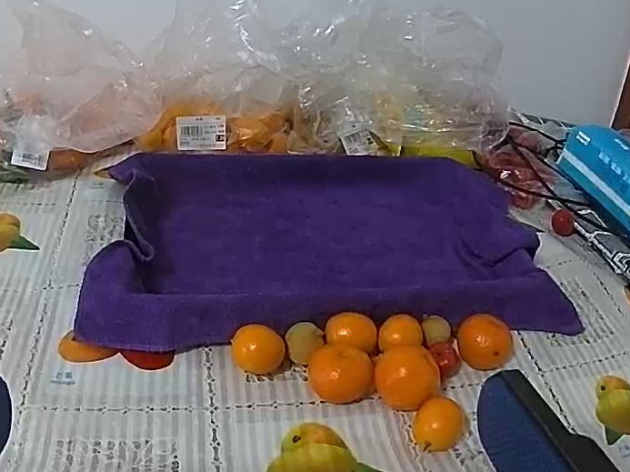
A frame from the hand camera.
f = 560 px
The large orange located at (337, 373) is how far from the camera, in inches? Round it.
13 in
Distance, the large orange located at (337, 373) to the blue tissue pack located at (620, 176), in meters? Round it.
0.41 m
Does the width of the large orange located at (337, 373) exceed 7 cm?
no
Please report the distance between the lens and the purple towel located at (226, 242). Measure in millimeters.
477 mm
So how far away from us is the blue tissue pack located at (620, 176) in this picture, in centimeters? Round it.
51 cm
